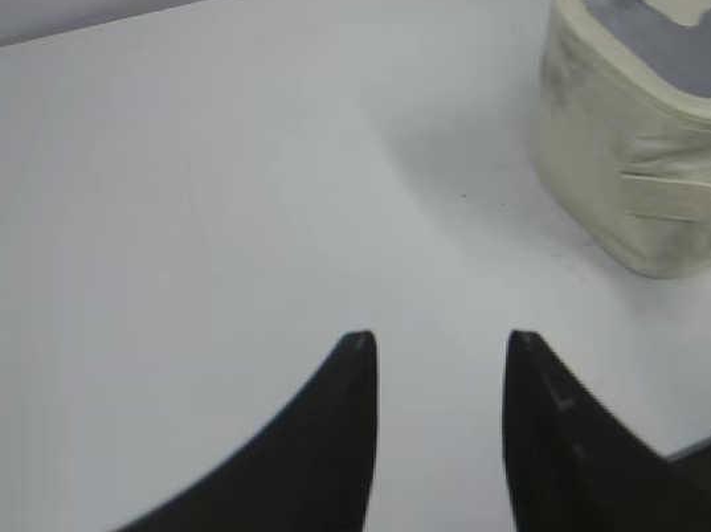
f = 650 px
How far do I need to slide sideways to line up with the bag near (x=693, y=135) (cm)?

13.6 centimeters to the right, roughly.

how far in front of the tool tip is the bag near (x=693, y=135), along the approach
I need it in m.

Approx. 0.230 meters.

